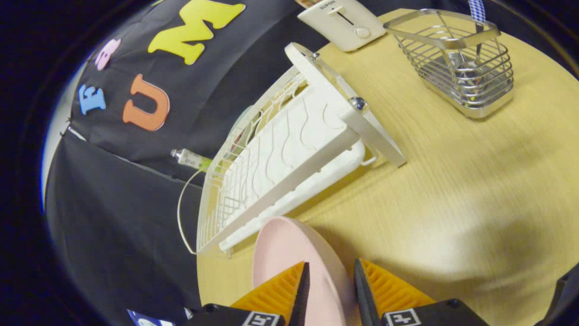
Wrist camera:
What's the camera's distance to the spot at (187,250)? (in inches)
32
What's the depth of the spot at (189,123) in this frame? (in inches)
32
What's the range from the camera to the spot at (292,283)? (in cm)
10
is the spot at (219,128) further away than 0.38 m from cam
yes
